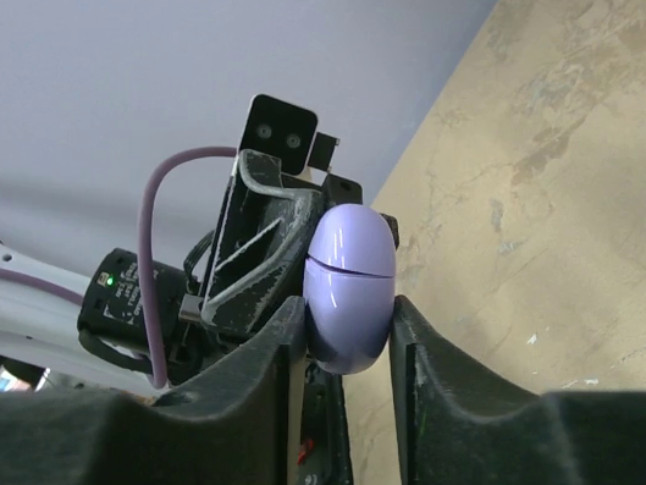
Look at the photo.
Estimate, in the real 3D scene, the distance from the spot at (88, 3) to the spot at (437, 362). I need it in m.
0.683 m
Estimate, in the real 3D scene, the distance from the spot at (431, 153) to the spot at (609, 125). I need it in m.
0.271 m
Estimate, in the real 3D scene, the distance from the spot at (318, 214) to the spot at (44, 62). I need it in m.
0.648 m
